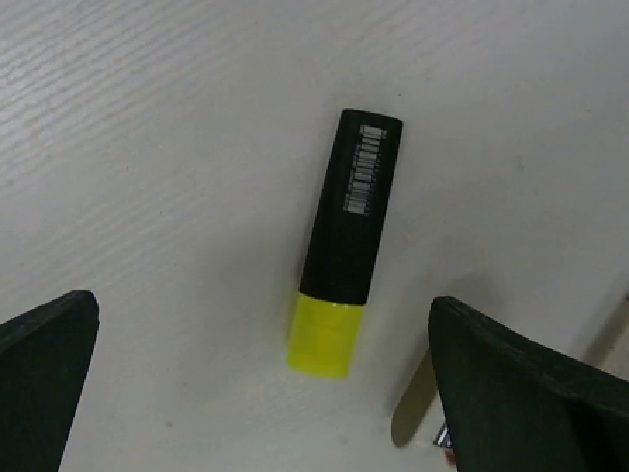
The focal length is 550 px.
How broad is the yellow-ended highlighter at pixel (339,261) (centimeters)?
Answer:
2.5 cm
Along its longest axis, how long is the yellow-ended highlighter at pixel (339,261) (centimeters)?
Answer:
10.2 cm
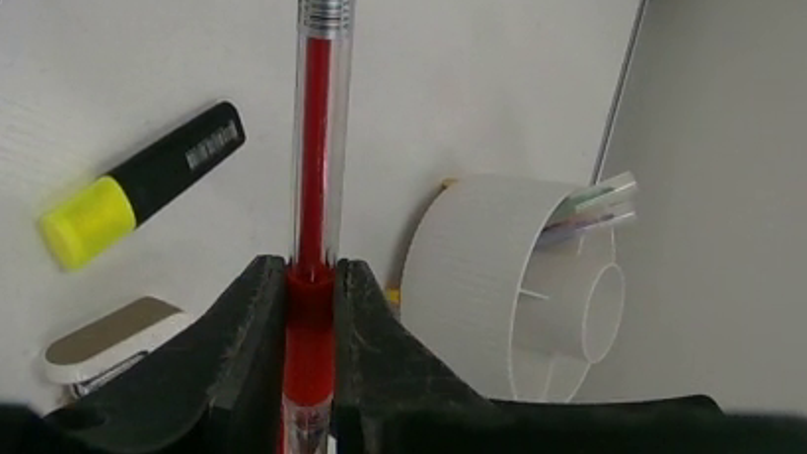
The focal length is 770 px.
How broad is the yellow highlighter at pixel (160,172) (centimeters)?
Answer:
2.4 cm
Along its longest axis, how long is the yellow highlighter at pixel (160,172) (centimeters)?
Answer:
10.3 cm
